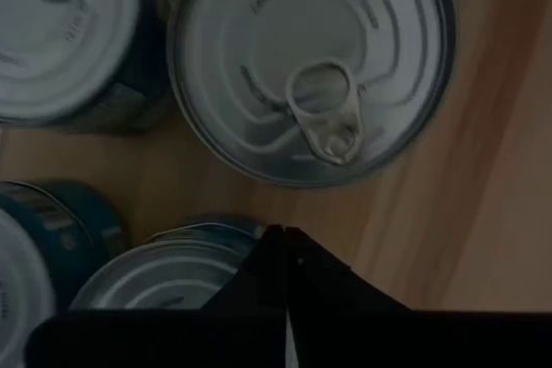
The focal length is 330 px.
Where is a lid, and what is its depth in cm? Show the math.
Pixel: (254, 45)
Endpoints: (177, 93), (442, 93)
Size in the image = 442 − 177 = 265 px
Physical size ≈ 8.3 cm
Depth = focal length × physical size / size in the image = 330 × 8.3 / 265 = 10.3 cm
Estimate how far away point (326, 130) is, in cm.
10.4
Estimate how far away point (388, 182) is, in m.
0.20
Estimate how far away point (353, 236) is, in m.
0.21
